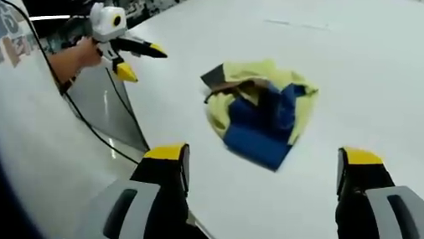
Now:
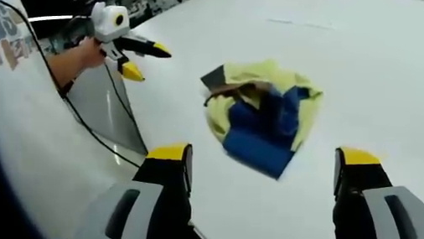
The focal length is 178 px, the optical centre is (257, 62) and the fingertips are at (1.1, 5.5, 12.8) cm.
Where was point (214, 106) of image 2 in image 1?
[214, 103]
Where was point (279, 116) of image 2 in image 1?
[277, 112]
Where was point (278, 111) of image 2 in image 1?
[276, 107]
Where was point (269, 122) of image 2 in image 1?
[267, 117]
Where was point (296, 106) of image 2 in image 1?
[292, 102]
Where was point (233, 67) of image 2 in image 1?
[232, 66]
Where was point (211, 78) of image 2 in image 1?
[211, 76]
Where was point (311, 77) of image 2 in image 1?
[307, 75]
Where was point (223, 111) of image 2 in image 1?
[223, 107]
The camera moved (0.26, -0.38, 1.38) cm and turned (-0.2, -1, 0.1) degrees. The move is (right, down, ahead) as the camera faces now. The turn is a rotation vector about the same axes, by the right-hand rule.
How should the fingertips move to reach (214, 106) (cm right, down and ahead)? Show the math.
Match in image 1: (214, 103)
Lens distortion: small
With the camera's turn undone = (214, 103) rotated by (0.2, 1, -0.1) degrees = (217, 102)
Shift in y = 102 - 106 = -4 px, too small to triangulate
Depth by eye: about 29.8 cm
Right of the camera: about -7.5 cm
Down from the camera: about 7.7 cm
Offset = (right, down, depth) - fingertips = (-7.5, 7.7, 29.8) - (1.1, 5.5, 12.8) = (-8.6, 2.2, 17.0) cm
Between the fingers? no
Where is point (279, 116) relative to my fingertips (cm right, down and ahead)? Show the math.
Match in image 1: (277, 112)
Lens distortion: small
With the camera's turn undone = (277, 112) rotated by (0.2, 1, -0.1) degrees = (280, 111)
Shift in y = 111 - 116 = -5 px, too small to triangulate
Depth by eye: about 22.8 cm
Right of the camera: about 3.0 cm
Down from the camera: about 7.1 cm
Offset = (right, down, depth) - fingertips = (3.0, 7.1, 22.8) - (1.1, 5.5, 12.8) = (1.9, 1.6, 10.0) cm
Between the fingers? no
